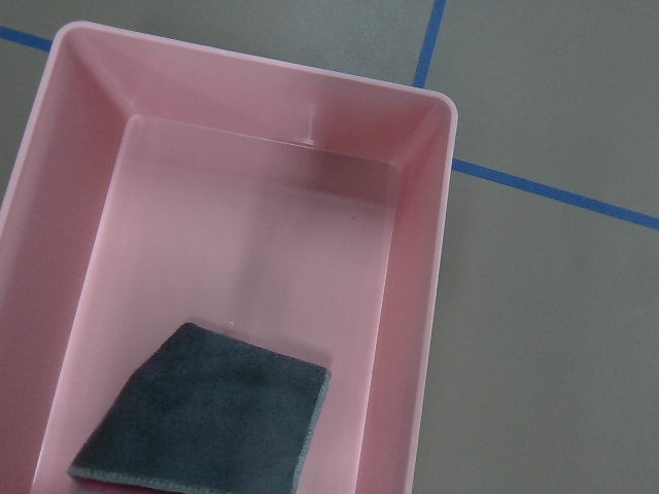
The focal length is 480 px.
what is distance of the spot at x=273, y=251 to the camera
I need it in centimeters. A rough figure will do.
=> 37
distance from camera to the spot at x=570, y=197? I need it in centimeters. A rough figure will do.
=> 40
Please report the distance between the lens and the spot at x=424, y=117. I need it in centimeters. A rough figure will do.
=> 32
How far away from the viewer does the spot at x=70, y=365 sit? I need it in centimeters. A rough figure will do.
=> 34
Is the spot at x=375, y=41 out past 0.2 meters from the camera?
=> yes
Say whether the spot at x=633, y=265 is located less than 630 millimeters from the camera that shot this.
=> yes
